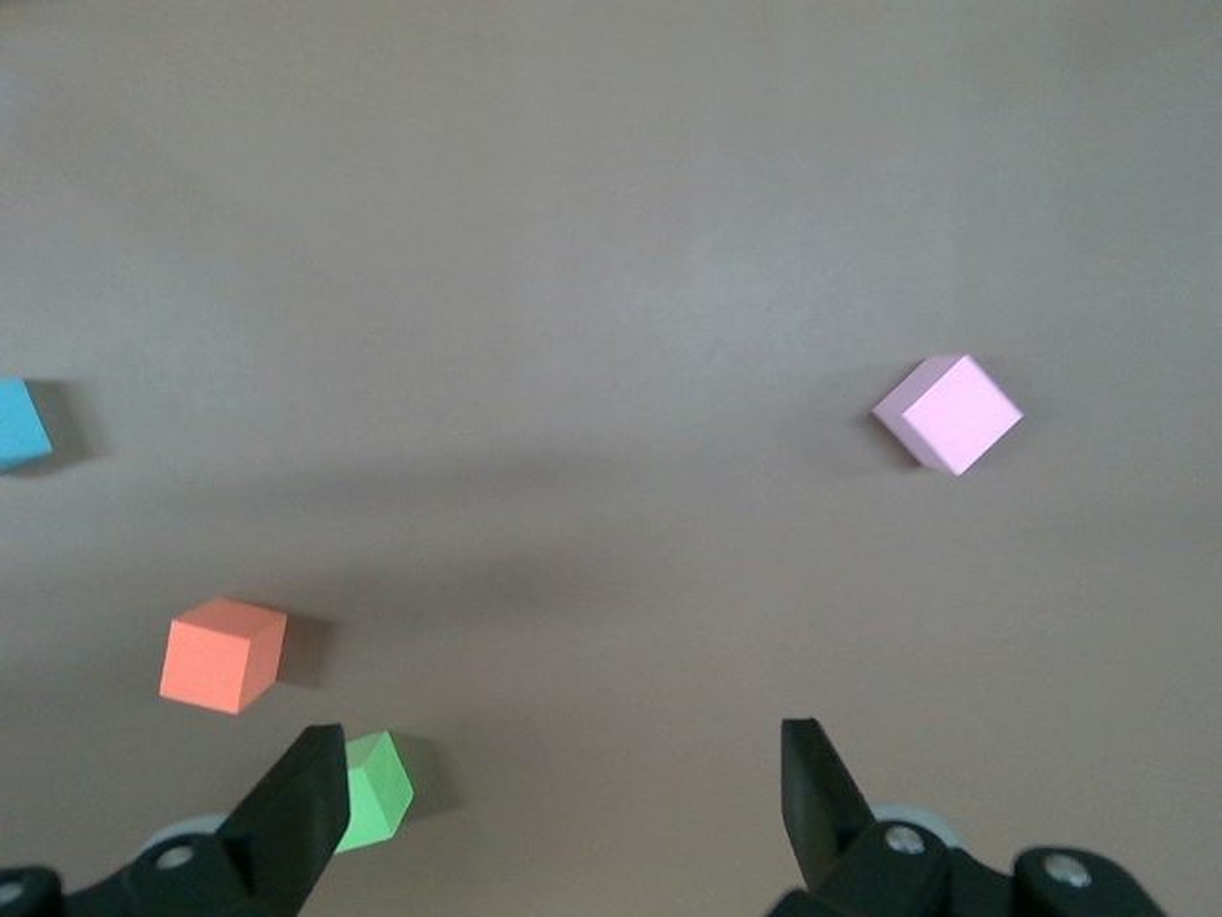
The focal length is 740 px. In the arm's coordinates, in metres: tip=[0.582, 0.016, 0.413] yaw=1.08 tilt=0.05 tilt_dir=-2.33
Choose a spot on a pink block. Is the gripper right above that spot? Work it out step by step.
Pink block: pixel (948, 411)
Spot straight below the gripper: (620, 481)
Gap right in the picture ≈ 0.228 m
Gap up in the picture ≈ 0.054 m
Picture right, in the arm's axes = (cos(yaw), sin(yaw)) = (cos(1.08), sin(1.08)) = (0.471, 0.882)
Picture up, in the arm's axes = (-sin(yaw), cos(yaw)) = (-0.882, 0.471)
Move = gap right × picture right + gap up × picture up = 0.228 × (0.471, 0.882) + 0.054 × (-0.882, 0.471) = (0.060, 0.227) m
New position = tip + move = (0.582, 0.016) + (0.060, 0.227) = (0.642, 0.243) m
Distance to move = √(0.060² + 0.227²) = 0.235 m
Lined up (within 0.02 m)? 0.235 ≥ 0.02, so no
